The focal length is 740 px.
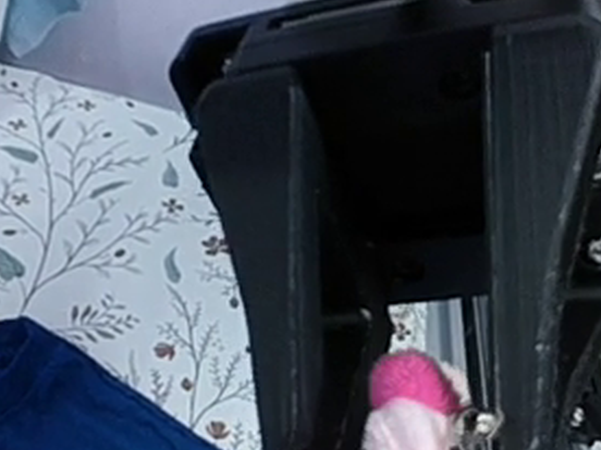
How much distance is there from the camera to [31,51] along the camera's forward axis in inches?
25.38

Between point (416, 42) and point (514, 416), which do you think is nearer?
point (514, 416)

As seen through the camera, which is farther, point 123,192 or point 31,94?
point 31,94

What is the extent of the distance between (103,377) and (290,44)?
0.270 meters

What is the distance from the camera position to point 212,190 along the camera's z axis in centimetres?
12.2

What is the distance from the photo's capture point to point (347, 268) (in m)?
0.137

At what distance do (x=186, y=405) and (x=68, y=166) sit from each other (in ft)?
0.687

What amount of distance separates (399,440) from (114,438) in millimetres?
283

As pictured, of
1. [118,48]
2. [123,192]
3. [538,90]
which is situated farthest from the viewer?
[118,48]

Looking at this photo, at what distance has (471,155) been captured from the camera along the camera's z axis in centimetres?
13.9

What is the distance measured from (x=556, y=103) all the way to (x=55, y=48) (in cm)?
61.2

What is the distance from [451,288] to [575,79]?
0.213 feet

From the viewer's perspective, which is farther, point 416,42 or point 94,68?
point 94,68

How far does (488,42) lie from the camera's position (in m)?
0.119

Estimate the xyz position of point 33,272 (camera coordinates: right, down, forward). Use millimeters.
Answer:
(-157, 27, 419)

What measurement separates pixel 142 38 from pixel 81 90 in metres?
0.079

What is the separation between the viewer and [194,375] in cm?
39.5

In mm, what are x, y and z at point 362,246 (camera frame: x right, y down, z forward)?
(12, 4, 149)

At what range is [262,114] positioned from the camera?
0.125m

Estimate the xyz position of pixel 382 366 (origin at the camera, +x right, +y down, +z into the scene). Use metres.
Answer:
(0.011, 0.020, 0.102)

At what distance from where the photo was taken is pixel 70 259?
43.7 cm

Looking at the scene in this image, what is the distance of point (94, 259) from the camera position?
441 mm

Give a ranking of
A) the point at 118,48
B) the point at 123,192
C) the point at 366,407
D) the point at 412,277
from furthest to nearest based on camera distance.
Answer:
the point at 118,48
the point at 123,192
the point at 412,277
the point at 366,407
